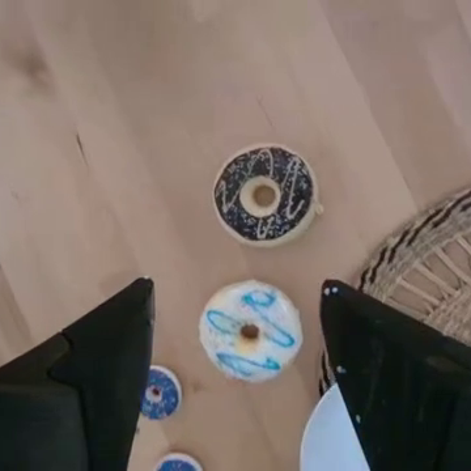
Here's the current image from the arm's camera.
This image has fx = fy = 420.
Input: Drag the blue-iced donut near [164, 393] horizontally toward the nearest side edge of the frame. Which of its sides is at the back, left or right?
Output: right
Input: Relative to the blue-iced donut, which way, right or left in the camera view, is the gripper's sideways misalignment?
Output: right
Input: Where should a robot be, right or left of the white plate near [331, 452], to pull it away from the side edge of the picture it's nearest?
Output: left
